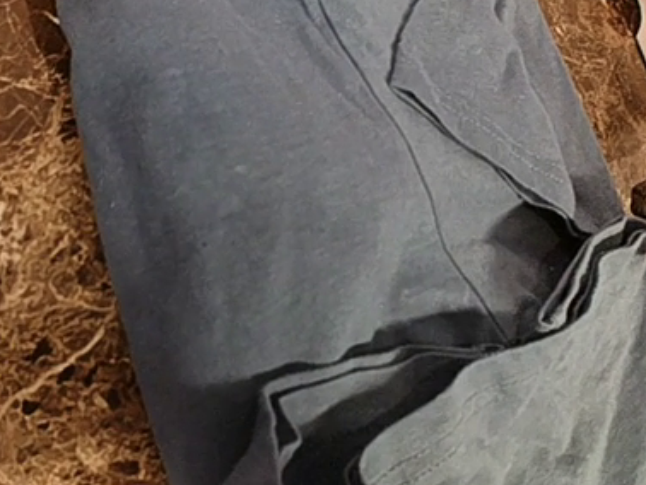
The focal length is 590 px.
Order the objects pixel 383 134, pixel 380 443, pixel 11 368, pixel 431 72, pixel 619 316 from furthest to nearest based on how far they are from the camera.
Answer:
pixel 619 316 > pixel 431 72 > pixel 383 134 > pixel 380 443 > pixel 11 368

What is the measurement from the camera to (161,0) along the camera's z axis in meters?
0.145

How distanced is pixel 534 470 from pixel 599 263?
0.080m

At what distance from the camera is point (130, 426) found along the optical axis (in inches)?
5.44

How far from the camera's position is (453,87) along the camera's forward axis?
209mm

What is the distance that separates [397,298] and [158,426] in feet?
0.255

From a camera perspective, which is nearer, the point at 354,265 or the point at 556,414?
the point at 354,265

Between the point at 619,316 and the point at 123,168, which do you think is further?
the point at 619,316

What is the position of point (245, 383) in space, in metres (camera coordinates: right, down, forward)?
(-0.019, 0.035, 0.140)

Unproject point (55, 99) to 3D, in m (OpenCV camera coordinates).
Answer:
(-0.072, -0.039, 0.144)

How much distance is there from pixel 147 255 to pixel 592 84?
0.911ft

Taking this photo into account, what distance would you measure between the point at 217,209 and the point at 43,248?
0.046m

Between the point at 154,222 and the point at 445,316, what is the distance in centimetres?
9.4

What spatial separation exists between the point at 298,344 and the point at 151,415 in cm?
4.1

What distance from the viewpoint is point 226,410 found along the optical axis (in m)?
0.137

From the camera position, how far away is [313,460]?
0.468ft

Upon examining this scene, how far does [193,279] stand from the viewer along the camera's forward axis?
137mm

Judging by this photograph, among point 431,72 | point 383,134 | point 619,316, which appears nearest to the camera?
point 383,134

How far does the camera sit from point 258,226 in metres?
0.145

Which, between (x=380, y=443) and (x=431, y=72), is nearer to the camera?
(x=380, y=443)

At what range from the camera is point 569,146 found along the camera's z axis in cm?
25.9

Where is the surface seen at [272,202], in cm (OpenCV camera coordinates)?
(-1.3, -1.0, 14.8)

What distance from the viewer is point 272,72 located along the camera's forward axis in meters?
0.158
